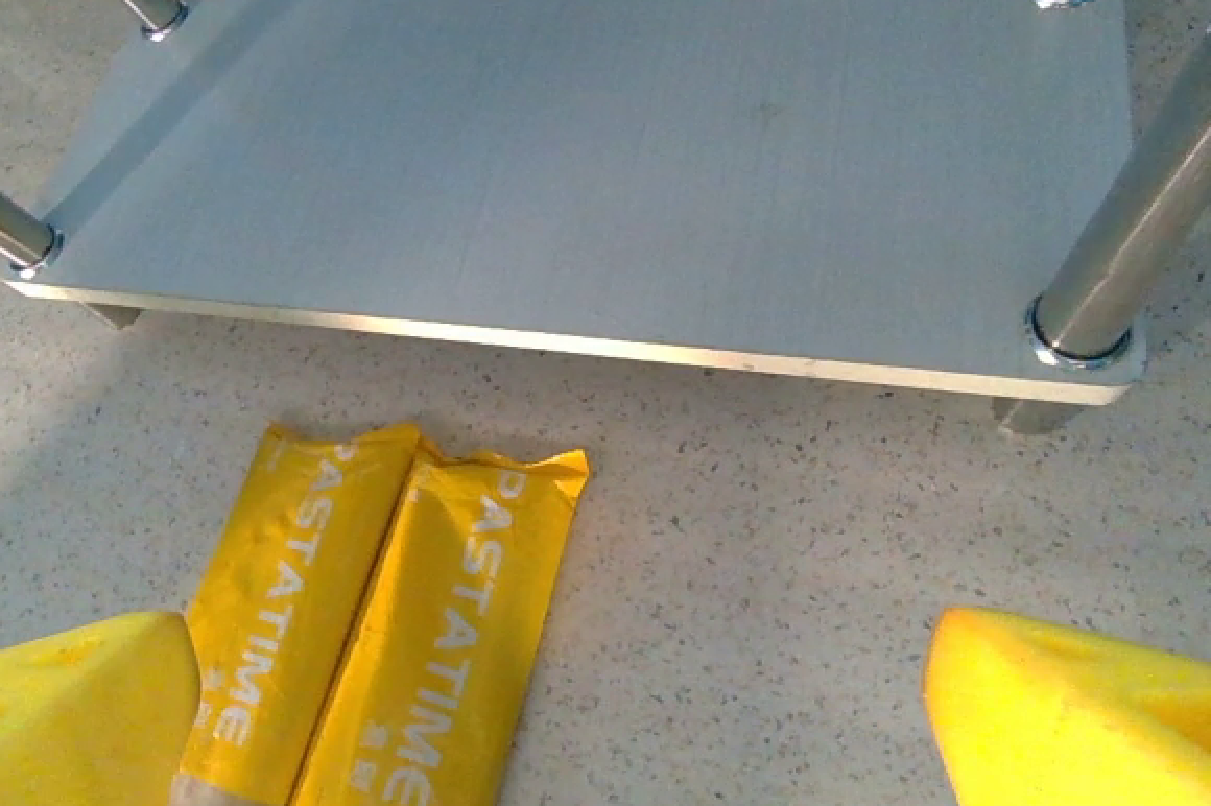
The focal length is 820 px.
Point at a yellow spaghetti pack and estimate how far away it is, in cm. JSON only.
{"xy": [406, 763], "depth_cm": 28.8}
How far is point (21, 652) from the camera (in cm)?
7.9
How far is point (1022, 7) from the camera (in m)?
0.326
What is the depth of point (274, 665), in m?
0.318
